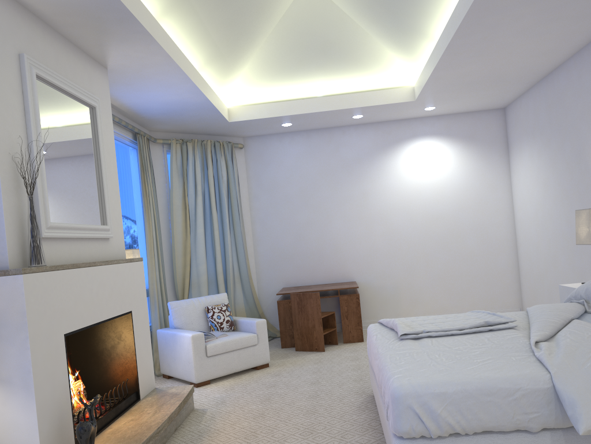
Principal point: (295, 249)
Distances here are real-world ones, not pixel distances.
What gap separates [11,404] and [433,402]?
1.86 meters

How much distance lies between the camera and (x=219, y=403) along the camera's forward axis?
3804mm

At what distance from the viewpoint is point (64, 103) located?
3.00 m

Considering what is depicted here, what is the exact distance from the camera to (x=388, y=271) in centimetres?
625

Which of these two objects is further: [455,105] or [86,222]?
[455,105]

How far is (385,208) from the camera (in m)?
6.24

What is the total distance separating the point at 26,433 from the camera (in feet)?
7.58

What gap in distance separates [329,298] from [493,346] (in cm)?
381

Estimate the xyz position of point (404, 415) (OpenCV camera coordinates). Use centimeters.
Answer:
(44, 68, 209)

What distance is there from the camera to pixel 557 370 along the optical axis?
207 centimetres

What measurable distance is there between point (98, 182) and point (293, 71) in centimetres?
271

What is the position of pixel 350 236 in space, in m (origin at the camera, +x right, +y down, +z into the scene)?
(0.67, -0.16, 6.27)

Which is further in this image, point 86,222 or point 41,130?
point 86,222

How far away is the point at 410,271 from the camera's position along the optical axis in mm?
6231

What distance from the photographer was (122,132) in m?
4.79

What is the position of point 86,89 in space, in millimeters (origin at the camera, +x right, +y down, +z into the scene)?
(-1357, -1037, 3316)

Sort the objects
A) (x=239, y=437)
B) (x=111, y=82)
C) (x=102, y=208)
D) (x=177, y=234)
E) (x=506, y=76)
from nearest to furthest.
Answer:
(x=239, y=437), (x=102, y=208), (x=111, y=82), (x=506, y=76), (x=177, y=234)

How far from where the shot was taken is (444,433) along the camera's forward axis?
2.08 metres

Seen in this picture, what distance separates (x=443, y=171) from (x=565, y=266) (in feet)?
6.18

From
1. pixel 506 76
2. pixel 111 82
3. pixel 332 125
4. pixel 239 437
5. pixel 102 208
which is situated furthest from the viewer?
pixel 332 125

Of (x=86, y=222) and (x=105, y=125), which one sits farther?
(x=105, y=125)

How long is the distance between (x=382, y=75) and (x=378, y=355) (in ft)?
11.8

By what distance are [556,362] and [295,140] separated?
468 cm
